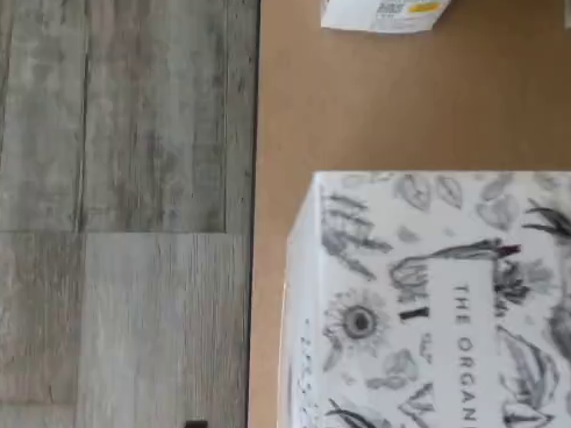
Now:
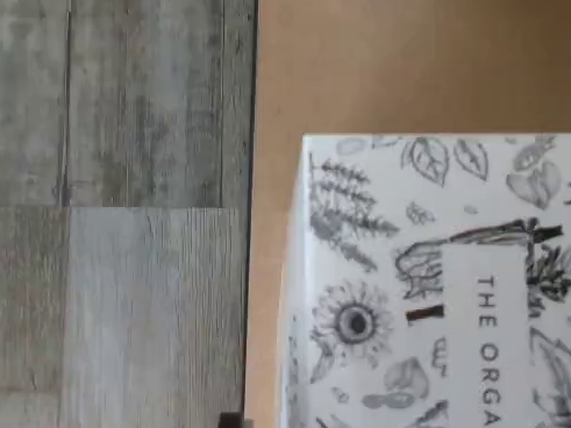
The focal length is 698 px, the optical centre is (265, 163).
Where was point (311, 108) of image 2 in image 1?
[307, 143]
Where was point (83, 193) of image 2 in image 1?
[97, 219]
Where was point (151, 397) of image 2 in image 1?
[160, 409]
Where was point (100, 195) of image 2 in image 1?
[113, 222]
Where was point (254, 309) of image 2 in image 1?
[256, 324]
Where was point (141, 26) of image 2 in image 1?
[151, 67]
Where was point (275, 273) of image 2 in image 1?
[275, 291]
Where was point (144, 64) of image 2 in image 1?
[154, 102]
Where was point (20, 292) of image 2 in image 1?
[39, 312]
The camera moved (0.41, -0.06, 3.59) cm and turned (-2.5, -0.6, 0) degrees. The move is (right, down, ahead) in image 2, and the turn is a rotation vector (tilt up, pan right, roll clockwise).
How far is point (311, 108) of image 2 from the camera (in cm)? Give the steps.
In image 1: (307, 143)
Lens distortion: small
With the camera's turn undone = (307, 143) rotated by (2.5, 0.6, 0) degrees = (314, 112)
Shift in y = 112 - 108 = 4 px, too small to triangulate
Depth by eye ≈ 31.9 cm
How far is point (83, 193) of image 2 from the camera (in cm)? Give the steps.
In image 1: (97, 219)
Lens distortion: small
With the camera's turn undone = (97, 219) rotated by (2.5, 0.6, 0) degrees = (105, 188)
Shift in x = 105 - 83 = 22 px
Pixels from centre = 105 - 265 = -160 px
Depth = (focal length * move right - pixels from centre * move ahead) / shift = (698 * 0.41 - (-160) * 3.59) / 22 = (286.18 - (-574.4)) / 22 = 860.58 / 22 = 39.1 cm
